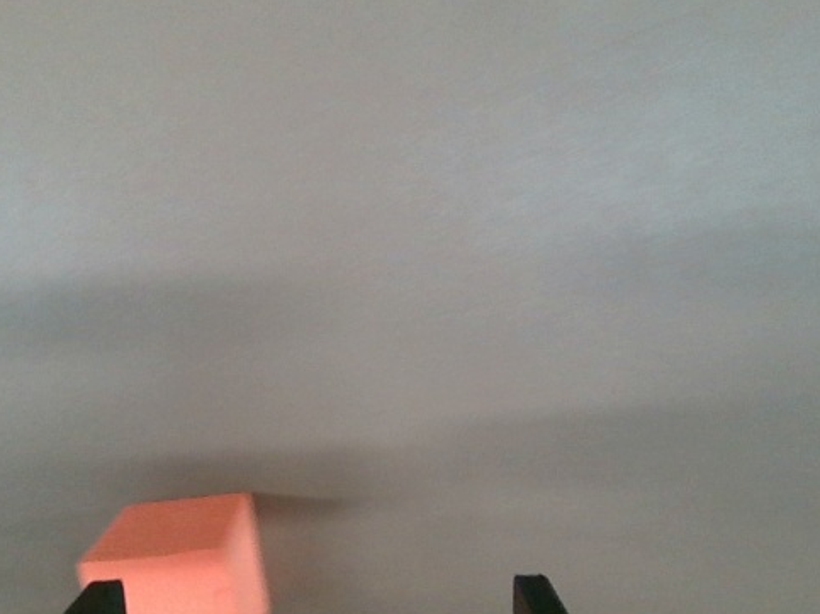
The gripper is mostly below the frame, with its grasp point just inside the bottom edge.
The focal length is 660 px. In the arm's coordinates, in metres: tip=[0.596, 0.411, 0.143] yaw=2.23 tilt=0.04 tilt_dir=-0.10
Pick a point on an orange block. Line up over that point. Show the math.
Orange block: pixel (184, 557)
Spot straight below the gripper: (347, 430)
Offset right in the picture: about -0.059 m
Offset up in the picture: about -0.032 m
Picture right, in the arm's axes = (cos(yaw), sin(yaw)) = (cos(2.23), sin(2.23)) = (-0.612, 0.790)
Picture up, in the arm's axes = (-sin(yaw), cos(yaw)) = (-0.790, -0.612)
Move = offset right * picture right + offset up * picture up = -0.059 * (-0.612, 0.790) + (-0.032) * (-0.790, -0.612) = (0.061, -0.027) m
New position = tip + move = (0.596, 0.411) + (0.061, -0.027) = (0.657, 0.384) m
Distance to move = sqrt(0.061^2 + (-0.027)^2) = 0.067 m
Lined up before moving (within 0.02 m)? 0.067 >= 0.02, so no
